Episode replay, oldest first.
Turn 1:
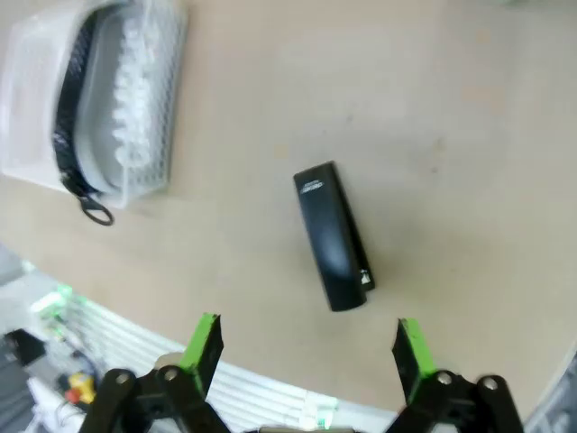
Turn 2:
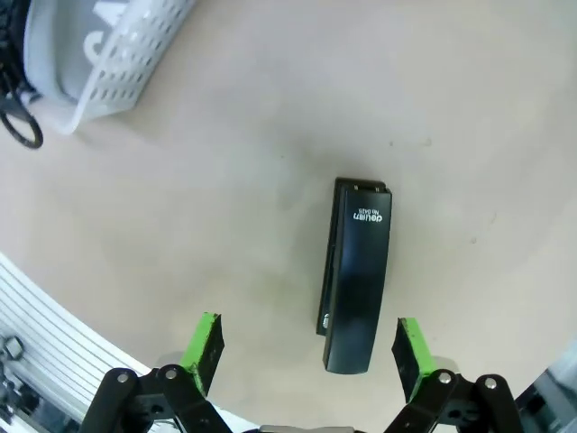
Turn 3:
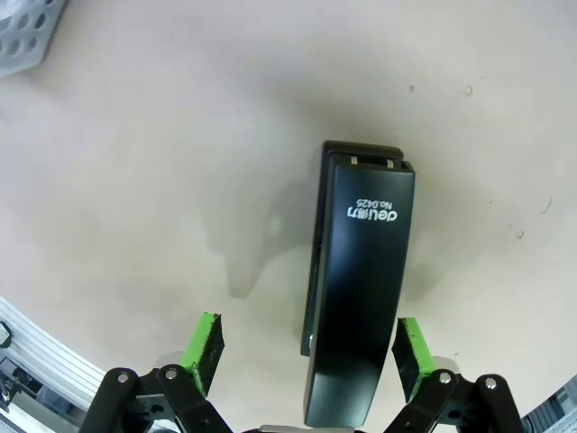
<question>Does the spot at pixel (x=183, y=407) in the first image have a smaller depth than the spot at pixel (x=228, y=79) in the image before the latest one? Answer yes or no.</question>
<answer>Yes</answer>
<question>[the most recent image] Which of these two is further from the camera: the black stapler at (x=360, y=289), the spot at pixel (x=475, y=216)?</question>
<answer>spot at pixel (x=475, y=216)</answer>
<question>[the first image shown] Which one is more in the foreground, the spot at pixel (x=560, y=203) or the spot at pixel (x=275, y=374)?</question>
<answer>spot at pixel (x=560, y=203)</answer>
